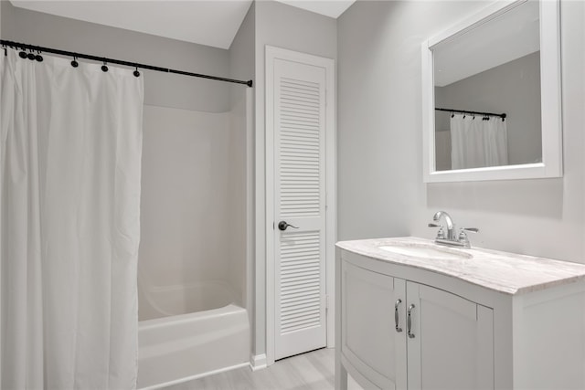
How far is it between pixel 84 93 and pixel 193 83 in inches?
46.4

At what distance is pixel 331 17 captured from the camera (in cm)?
232

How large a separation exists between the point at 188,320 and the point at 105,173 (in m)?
1.00

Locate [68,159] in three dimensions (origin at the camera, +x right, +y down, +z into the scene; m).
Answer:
(-1.20, -0.19, 1.63)

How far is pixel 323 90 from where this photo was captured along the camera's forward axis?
2.27 metres

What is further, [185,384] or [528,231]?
[185,384]

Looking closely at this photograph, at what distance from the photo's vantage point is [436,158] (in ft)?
5.09

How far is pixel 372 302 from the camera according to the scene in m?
1.27

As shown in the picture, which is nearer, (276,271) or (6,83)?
(6,83)

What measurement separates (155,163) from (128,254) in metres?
1.07

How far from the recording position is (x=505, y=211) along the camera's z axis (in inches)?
49.0

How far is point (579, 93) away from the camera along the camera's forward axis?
102 cm

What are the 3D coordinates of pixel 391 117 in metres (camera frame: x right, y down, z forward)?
(0.59, -0.46, 1.83)

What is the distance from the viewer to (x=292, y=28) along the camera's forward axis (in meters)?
2.17

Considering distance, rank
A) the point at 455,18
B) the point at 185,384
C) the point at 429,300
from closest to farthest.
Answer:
the point at 429,300 < the point at 455,18 < the point at 185,384

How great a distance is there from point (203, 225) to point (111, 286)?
108 centimetres

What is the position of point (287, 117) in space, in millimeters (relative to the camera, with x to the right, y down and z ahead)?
(-35, -542, 2137)

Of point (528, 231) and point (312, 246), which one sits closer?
point (528, 231)

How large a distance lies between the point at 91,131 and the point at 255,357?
1.71m

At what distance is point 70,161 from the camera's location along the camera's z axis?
5.38 feet

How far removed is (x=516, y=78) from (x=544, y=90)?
135mm

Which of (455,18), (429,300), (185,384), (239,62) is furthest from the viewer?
(239,62)

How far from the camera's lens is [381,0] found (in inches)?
75.4
